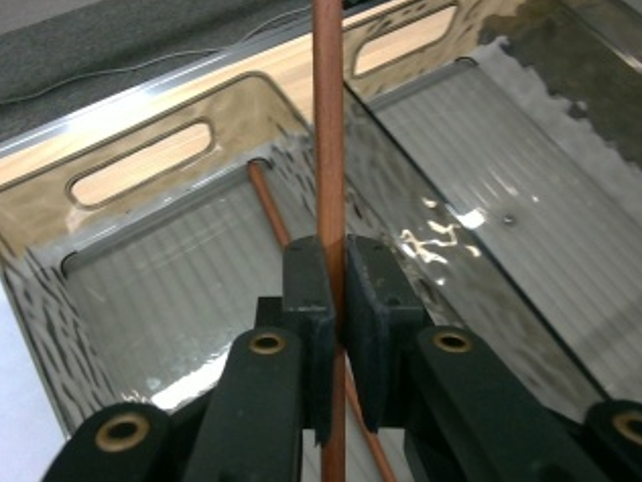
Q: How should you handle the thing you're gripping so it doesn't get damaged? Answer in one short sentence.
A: Hold it firmly but gently, and avoid bending it, since it's long and thin.
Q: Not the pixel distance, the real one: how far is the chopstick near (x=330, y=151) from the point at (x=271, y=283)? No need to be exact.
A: My estimate is 18 cm.
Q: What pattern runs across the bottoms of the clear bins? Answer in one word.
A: Stripes
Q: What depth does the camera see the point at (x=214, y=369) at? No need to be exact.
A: It's roughly 24 cm from the lens.
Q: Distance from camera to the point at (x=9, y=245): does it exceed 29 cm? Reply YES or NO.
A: NO
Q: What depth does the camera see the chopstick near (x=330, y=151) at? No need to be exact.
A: The camera is 9 cm from the chopstick near (x=330, y=151).
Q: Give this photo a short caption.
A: Gripper holding a thin brown stick above clear bins
